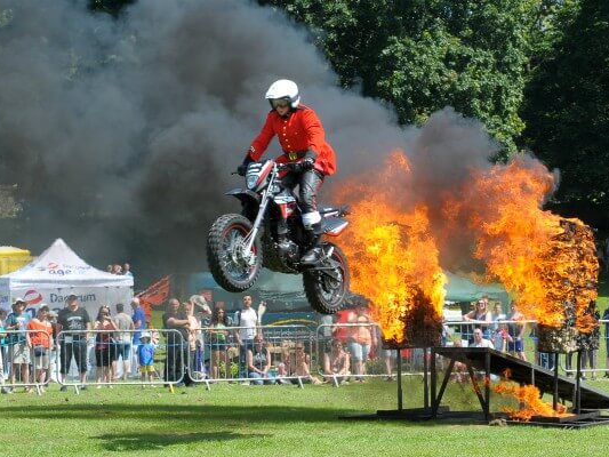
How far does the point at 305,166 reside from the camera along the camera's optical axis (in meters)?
15.8

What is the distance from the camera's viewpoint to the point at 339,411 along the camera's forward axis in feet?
71.6

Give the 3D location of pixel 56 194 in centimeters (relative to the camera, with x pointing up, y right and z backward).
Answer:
(84, -615, -3223)

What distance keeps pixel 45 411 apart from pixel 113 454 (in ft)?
18.2

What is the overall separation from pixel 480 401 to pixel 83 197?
551 inches

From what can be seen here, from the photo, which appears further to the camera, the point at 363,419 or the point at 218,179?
the point at 218,179

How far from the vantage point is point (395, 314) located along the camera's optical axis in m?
20.7

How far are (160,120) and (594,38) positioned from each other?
34185 mm

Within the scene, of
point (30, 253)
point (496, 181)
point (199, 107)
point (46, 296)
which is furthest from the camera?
point (30, 253)

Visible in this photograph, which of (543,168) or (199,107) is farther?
(199,107)

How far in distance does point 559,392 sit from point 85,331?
9.37 meters

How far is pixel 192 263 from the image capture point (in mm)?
37131

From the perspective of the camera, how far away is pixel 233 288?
1504 centimetres

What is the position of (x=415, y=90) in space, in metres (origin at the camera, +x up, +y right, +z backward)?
(3.81, 3.06, -35.81)

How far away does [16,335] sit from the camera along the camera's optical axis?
25.4m

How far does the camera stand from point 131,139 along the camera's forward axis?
2704cm

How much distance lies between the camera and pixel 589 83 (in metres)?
56.9

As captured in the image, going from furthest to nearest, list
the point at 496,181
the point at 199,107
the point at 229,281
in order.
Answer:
the point at 199,107, the point at 496,181, the point at 229,281

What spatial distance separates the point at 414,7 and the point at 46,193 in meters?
11.4

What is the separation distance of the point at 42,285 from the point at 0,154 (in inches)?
131

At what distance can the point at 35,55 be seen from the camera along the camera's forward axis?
2431 centimetres

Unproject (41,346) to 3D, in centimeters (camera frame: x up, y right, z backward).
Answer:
(-231, -512, -2534)
